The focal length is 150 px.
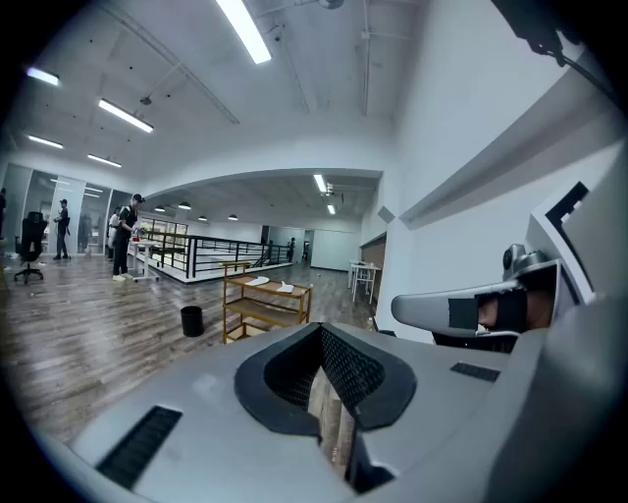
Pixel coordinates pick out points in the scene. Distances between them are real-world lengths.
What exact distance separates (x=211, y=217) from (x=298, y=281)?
16.034ft

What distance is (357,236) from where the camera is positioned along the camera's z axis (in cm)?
652.7

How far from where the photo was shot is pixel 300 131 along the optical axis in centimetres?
198.9

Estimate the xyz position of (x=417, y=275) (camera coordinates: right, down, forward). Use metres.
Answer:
(1.013, 0.251, 1.319)

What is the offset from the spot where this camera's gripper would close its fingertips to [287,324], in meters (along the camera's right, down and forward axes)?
(-0.208, 0.444, 0.817)

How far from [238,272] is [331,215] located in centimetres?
437.2

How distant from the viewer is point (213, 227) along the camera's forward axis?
574.2 cm

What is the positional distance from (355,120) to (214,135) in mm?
2944

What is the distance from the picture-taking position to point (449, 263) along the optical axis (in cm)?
83.6

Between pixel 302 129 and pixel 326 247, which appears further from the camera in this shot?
pixel 326 247

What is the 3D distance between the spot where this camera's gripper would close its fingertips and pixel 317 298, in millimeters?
3001

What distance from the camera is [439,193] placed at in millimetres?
889

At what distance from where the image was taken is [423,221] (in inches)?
50.59

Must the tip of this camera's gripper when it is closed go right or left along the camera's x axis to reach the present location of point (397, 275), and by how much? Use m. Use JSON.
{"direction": "right", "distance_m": 0.929}

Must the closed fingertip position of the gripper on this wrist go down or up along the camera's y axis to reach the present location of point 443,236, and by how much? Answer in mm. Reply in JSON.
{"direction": "up", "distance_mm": 165}

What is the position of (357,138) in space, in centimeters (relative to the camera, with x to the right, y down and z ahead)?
(58.9, -162.6, 180.4)

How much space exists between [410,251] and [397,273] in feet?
0.952

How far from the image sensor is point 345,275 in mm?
6271

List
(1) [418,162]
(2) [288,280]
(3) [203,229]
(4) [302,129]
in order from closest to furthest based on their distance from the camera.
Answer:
(1) [418,162] → (4) [302,129] → (2) [288,280] → (3) [203,229]

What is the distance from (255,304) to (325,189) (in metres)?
3.830

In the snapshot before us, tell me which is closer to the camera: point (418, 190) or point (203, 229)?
point (418, 190)

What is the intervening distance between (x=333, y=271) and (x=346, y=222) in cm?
230.0

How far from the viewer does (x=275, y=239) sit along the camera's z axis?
22.138 feet

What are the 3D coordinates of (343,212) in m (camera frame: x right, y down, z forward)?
(1.193, -1.670, 6.362)

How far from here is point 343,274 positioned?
6.481 metres

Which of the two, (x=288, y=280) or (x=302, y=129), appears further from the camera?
(x=288, y=280)

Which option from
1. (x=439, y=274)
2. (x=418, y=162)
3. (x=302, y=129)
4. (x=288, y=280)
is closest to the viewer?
(x=439, y=274)
